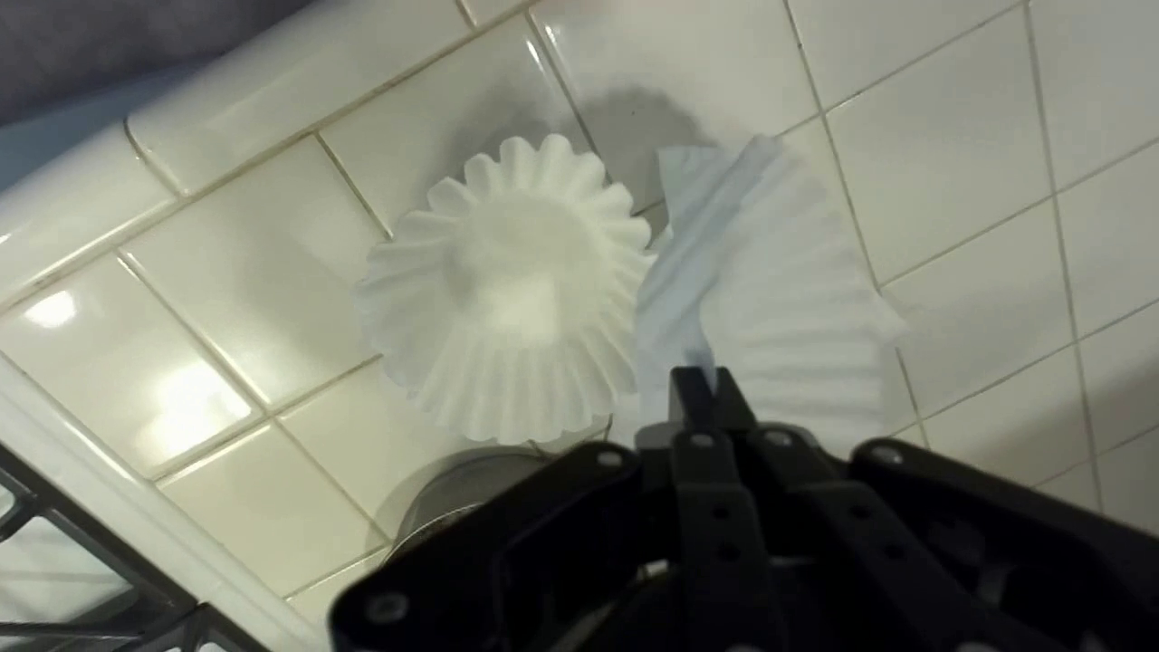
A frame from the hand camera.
Question: Planning a pinch grasp on the thin white paper bowl at (496, 288): how wide is it in mm?
Answer: 143 millimetres

Question: How much distance separates the camera from the thin white paper bowl at (496, 288) in mm?
Answer: 359 millimetres

